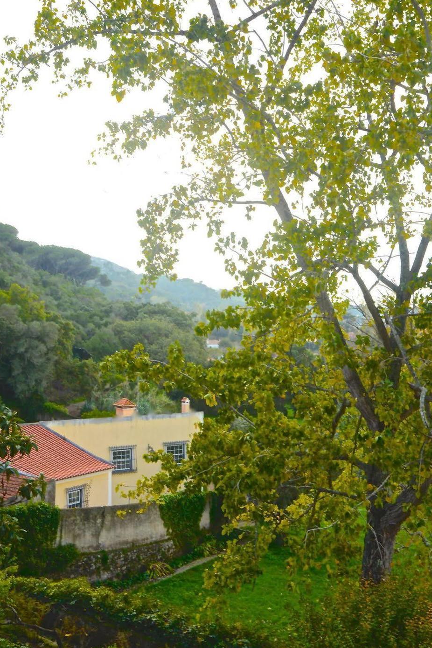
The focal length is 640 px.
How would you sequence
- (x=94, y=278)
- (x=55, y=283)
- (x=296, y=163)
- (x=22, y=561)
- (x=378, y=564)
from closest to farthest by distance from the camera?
(x=296, y=163)
(x=378, y=564)
(x=22, y=561)
(x=55, y=283)
(x=94, y=278)

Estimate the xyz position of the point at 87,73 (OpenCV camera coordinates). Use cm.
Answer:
(-168, -327, 819)

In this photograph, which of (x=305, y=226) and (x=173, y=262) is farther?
(x=173, y=262)

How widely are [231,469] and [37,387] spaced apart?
99.0ft

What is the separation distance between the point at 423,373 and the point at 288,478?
1985mm

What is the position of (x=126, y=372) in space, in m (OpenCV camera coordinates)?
(-1.10, 0.59, 7.96)

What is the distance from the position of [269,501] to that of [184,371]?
6.40 ft

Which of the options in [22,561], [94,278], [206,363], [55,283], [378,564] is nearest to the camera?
[378,564]

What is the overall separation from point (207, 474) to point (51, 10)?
5.99 m

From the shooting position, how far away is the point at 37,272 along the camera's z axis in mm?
55676

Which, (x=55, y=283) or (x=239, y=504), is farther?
(x=55, y=283)

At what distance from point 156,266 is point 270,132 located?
8.47 ft

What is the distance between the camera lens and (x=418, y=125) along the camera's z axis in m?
5.96

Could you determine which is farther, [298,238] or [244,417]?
[244,417]

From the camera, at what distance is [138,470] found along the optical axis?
75.9 ft

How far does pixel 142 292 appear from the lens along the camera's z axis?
28.2 ft

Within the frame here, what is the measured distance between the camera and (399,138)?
5911 mm

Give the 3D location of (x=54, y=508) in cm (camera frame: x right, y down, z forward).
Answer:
(-382, 437, 1548)

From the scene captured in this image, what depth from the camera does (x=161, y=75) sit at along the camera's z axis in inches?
300

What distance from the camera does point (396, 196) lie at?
21.9 feet

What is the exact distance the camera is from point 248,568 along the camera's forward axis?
7258 mm

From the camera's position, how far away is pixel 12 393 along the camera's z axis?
35835 millimetres

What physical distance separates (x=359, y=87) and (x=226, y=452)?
15.2 feet
